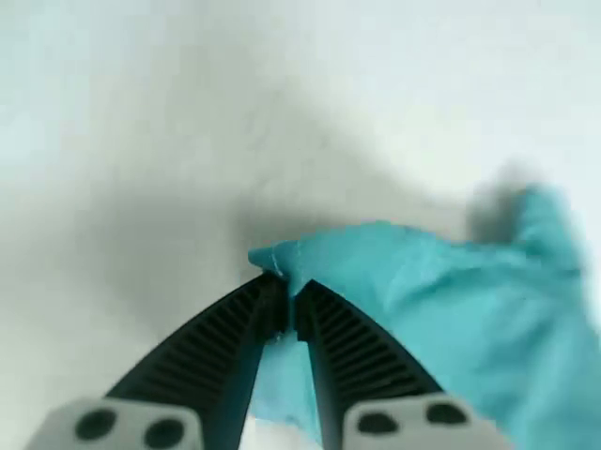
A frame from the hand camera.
Of point column 547, row 50 and point column 563, row 337, the camera is closer to point column 563, row 337.
The estimated depth of point column 30, row 389 from the camera is 22.2 centimeters.
The distance separating point column 282, row 111 and point column 30, row 389 is roughly 20.0 centimeters.
Measured in 3D, the distance from point column 22, row 361 to point column 456, row 21 is 30.6 centimeters.
The picture puts point column 282, row 111 at a depth of 23.8 centimeters.
